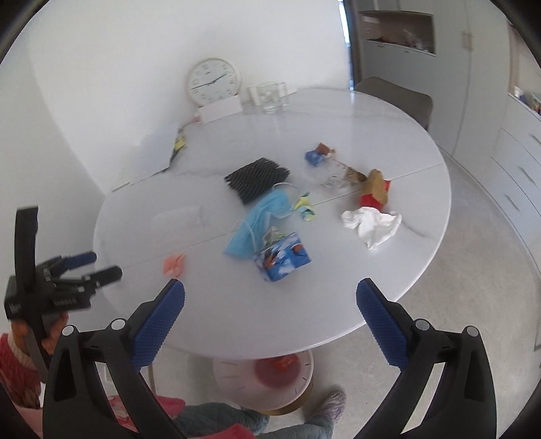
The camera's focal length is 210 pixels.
1. When you look at this photo, can you tell me which of the two, the blue face mask located at column 260, row 223 or the blue printed carton located at column 282, row 257, is positioned farther away from the camera that took it? Reply in plain English.
The blue face mask.
2. The spot at pixel column 137, row 256 further away than the red-and-brown carton located at column 375, row 192? Return a boolean.
True
3. Please report the distance between the lens and the spot at pixel column 267, row 110. Answer in centimetres. Roughly is fine. Reply in plain English.
Roughly 77 cm.
4. For this image, is the camera closer to the spot at pixel column 256, row 367 or not, when compared with the spot at pixel column 268, row 241? Return a boolean.
False
5. How far apart are the red-and-brown carton located at column 375, row 192 and the blue face mask located at column 260, row 223 in real space, point to point, in centimetres? Roughly is fine. Reply in plain English.
approx 21 cm
